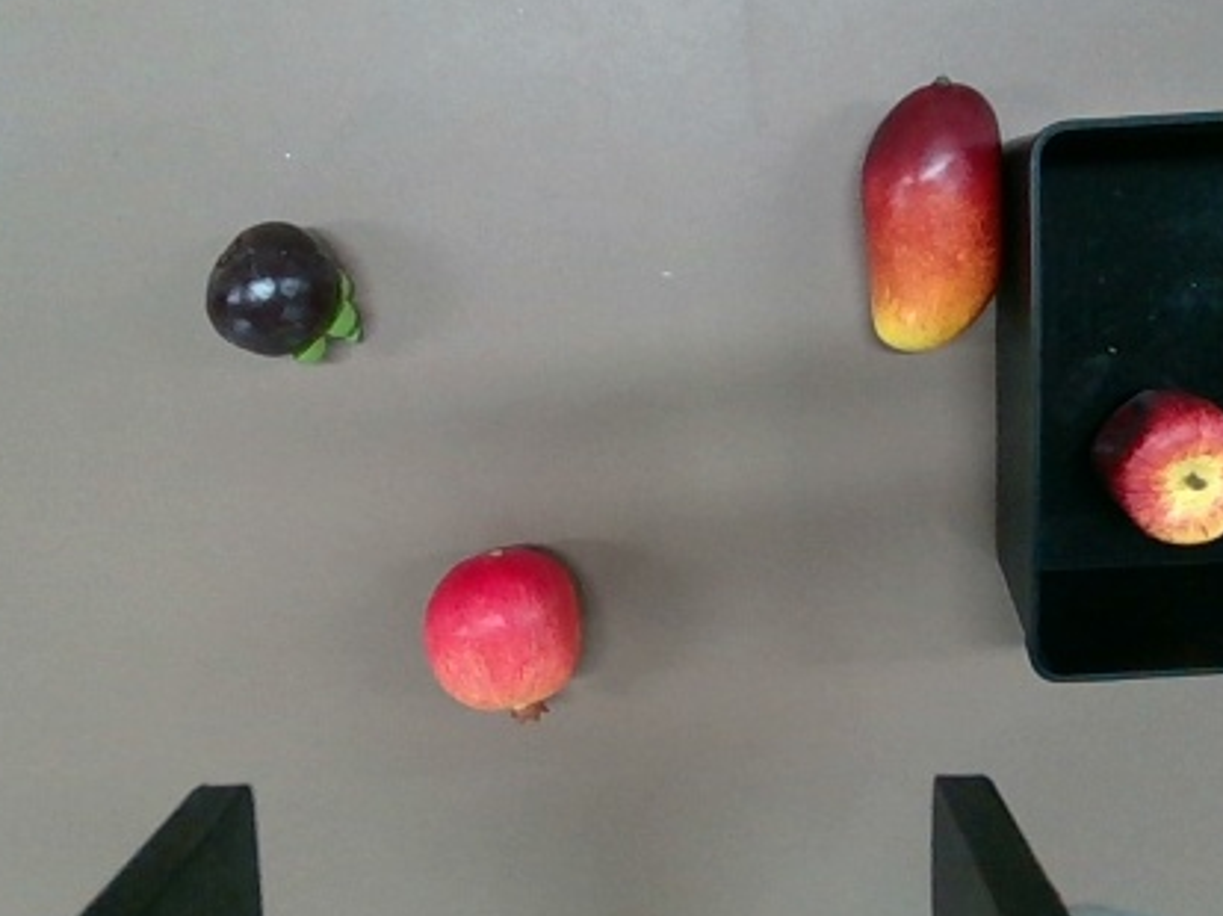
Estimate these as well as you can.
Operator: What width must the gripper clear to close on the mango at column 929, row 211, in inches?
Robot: About 2.3 inches.
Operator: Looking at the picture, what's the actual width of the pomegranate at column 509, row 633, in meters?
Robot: It measures about 0.076 meters.
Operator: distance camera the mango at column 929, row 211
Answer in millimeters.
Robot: About 492 millimeters from the camera.
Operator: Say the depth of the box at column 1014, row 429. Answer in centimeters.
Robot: Close to 52.1 centimeters.
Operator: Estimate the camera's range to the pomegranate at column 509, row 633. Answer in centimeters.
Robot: Depth: 53.7 centimeters.
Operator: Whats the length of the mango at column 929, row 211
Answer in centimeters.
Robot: It comes to about 11.8 centimeters.
